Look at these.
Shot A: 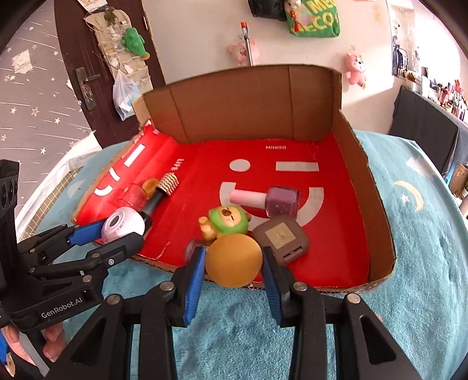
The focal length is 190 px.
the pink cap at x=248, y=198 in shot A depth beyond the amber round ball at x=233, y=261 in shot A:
0.10m
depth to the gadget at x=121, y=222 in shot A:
0.14m
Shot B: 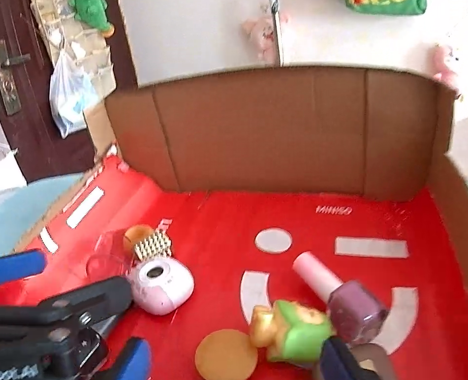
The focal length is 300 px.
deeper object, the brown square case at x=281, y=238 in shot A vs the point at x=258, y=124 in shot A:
the point at x=258, y=124 in shot A
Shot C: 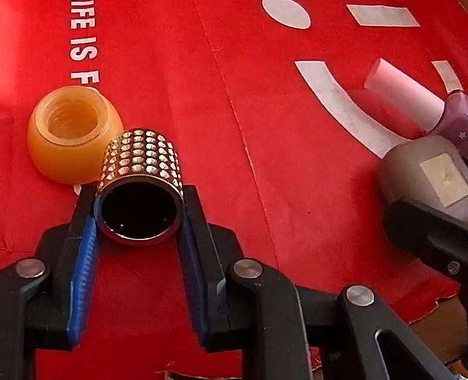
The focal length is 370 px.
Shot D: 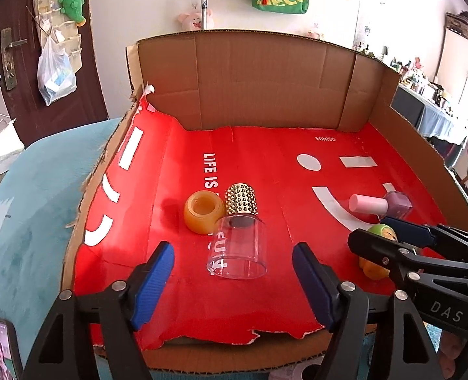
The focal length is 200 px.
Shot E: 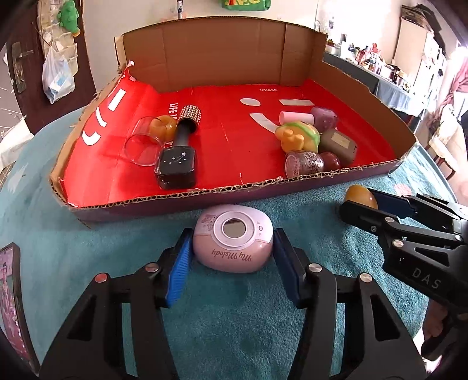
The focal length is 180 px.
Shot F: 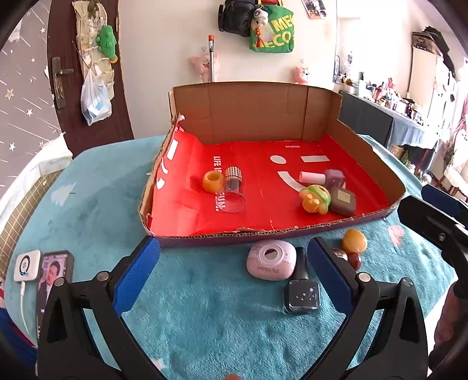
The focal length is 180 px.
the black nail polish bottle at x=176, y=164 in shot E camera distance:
0.14m
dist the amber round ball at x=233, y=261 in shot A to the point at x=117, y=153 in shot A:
0.29m
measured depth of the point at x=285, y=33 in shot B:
1.09m
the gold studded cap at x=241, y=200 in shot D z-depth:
0.16m
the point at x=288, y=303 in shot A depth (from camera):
0.07m
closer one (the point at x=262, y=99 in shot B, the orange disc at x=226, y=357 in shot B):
the orange disc at x=226, y=357 in shot B
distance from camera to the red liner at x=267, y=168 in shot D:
0.22m
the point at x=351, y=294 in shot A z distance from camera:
0.06m
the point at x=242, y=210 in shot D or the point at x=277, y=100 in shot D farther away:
the point at x=277, y=100 in shot D
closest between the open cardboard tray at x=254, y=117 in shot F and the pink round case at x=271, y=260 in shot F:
the pink round case
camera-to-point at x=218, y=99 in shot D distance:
0.24m
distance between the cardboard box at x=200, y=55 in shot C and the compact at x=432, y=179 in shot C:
0.12m
